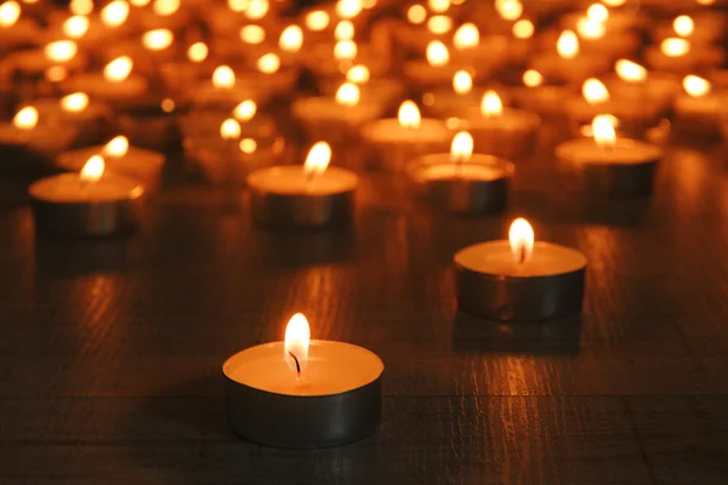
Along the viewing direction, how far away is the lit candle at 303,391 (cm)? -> 48.5 centimetres
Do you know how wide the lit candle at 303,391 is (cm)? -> 3.7 centimetres
